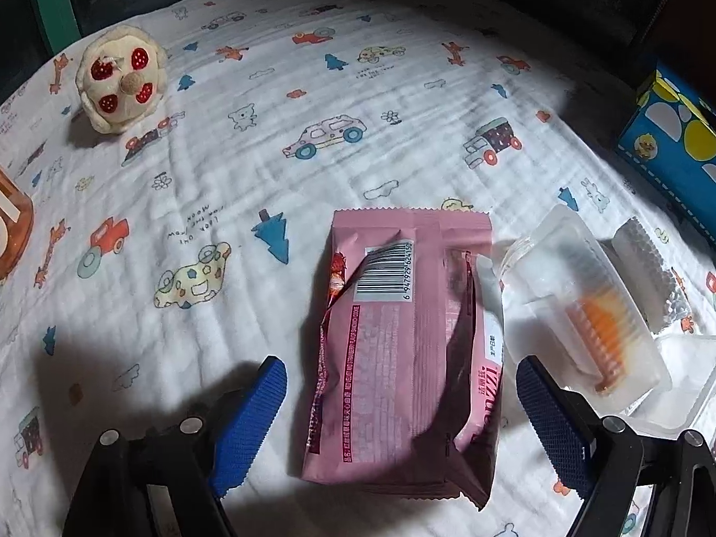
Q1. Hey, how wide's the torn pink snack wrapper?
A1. Roughly 0.068 m

